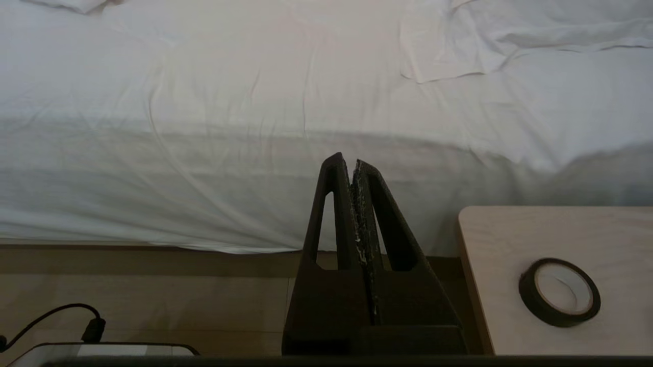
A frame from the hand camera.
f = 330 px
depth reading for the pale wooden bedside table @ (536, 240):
338 millimeters
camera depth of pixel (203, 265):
807 millimeters
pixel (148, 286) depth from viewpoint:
781 millimeters
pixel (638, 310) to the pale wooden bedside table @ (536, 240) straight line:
93 millimeters
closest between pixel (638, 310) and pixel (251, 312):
pixel (638, 310)
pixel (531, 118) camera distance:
363 millimeters
